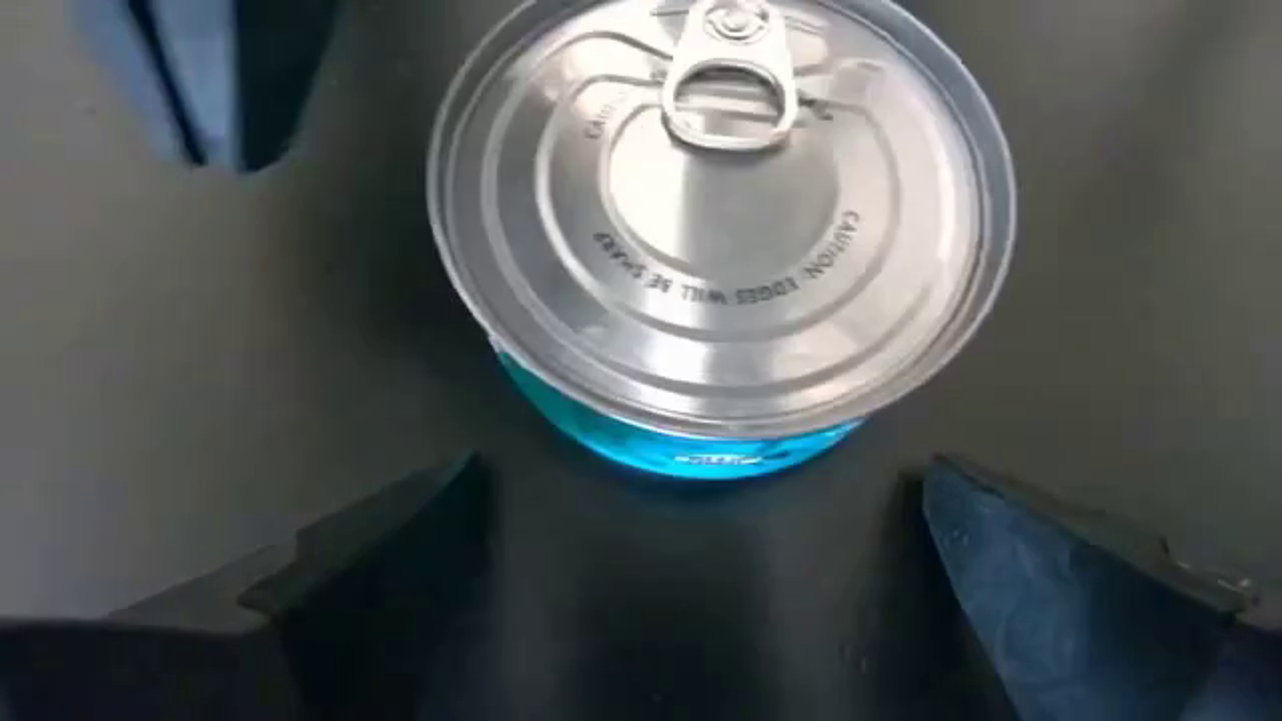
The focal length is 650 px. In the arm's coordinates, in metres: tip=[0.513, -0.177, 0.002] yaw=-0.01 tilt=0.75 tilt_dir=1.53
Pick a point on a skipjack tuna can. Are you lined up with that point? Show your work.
Skipjack tuna can: pixel (726, 229)
Where the gripper would land if it went straight down: (706, 479)
Offset right in the image: about -0.001 m
Offset up in the image: about 0.023 m
Image right, in the arm's axes = (cos(yaw), sin(yaw)) = (cos(-0.01), sin(-0.01)) = (1.000, -0.010)
Image up, in the arm's axes = (-sin(yaw), cos(yaw)) = (0.010, 1.000)
Move = offset right * image right + offset up * image up = -0.001 * (1.000, -0.010) + 0.023 * (0.010, 1.000) = (-0.001, 0.023) m
Goal = tip + move = (0.513, -0.177) + (-0.001, 0.023) = (0.512, -0.154) m
Length of the move = sqrt((-0.001)^2 + 0.023^2) = 0.023 m
Lined up (within 0.02 m)? 0.023 >= 0.02, so no
